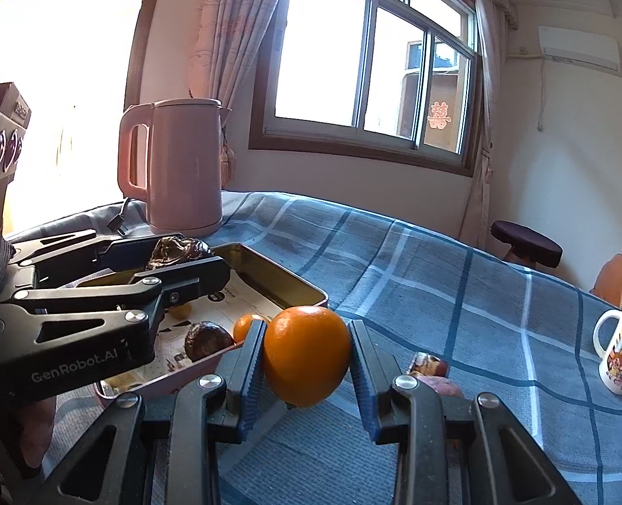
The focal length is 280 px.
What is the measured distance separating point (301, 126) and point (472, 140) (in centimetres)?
150.2

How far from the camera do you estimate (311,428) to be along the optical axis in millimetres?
165

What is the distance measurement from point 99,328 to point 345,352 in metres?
0.09

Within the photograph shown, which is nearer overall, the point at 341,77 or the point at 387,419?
the point at 387,419

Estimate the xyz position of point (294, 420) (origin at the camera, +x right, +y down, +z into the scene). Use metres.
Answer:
(-0.011, 0.115, 0.169)

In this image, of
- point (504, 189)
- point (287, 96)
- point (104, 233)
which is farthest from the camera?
point (504, 189)

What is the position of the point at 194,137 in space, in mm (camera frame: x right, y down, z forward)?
(-181, -182, 390)

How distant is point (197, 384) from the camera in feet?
0.24

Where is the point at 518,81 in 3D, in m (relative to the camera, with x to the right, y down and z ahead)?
(1.805, -1.483, 1.596)

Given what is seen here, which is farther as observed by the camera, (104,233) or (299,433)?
(104,233)

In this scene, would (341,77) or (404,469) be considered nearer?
(404,469)

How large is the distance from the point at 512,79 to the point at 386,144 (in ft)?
5.16

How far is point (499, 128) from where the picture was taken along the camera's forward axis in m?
1.89

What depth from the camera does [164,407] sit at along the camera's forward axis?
66 millimetres

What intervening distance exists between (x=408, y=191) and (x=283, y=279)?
162.7 cm

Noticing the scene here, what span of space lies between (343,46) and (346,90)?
0.26 meters

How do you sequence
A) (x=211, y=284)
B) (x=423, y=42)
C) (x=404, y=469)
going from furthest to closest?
(x=423, y=42) → (x=211, y=284) → (x=404, y=469)

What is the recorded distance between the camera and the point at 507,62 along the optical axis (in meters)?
1.61

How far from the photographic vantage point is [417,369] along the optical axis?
0.631ft

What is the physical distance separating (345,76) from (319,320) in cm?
155.4

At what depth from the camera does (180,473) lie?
1.64 inches

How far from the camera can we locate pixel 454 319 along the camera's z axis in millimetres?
296

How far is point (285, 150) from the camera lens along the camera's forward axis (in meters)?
1.22
